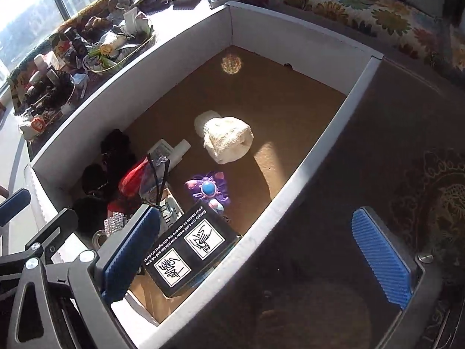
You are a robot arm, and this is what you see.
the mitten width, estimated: 6.4 centimetres
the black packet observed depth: 20.6 centimetres
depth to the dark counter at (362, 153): 31.1 centimetres
